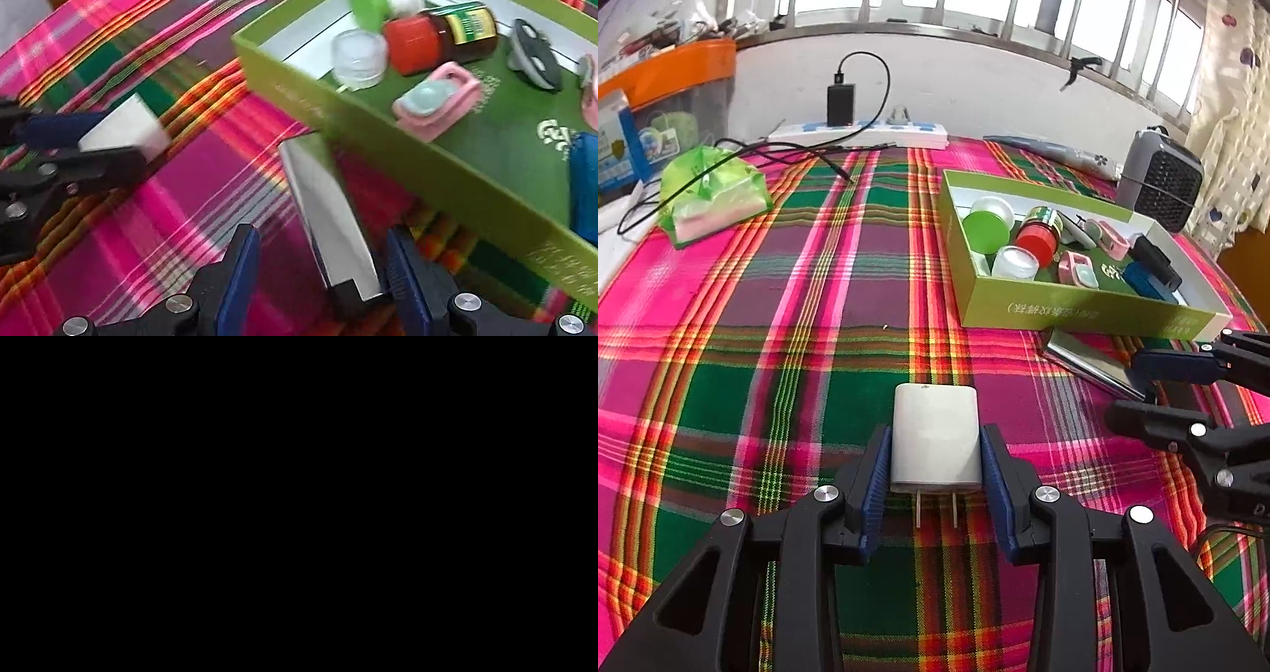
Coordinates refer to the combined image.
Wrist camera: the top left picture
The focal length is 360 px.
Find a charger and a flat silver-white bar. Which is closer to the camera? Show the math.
Charger: at (123, 126), depth ~ 15.0 cm
Flat silver-white bar: at (333, 219), depth ~ 12.2 cm
Compare the depths: 12.2 < 15.0
Closer to the camera: flat silver-white bar
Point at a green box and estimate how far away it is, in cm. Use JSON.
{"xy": [438, 184], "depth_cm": 12.3}
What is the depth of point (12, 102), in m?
0.140
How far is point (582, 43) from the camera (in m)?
0.168
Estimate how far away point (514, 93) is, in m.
0.168
